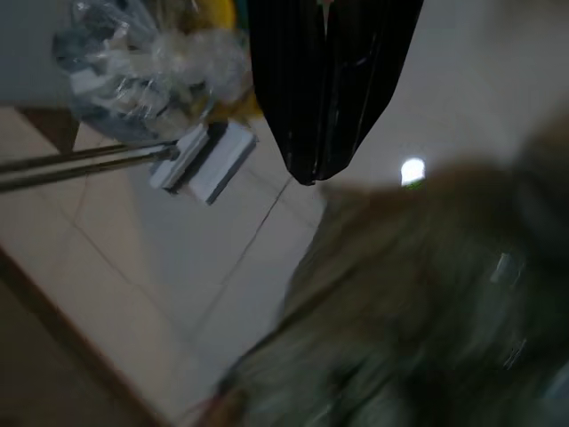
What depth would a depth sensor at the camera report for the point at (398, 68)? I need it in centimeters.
7.6cm
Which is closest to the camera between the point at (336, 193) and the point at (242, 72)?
The point at (242, 72)
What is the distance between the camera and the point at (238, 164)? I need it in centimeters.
81.9cm
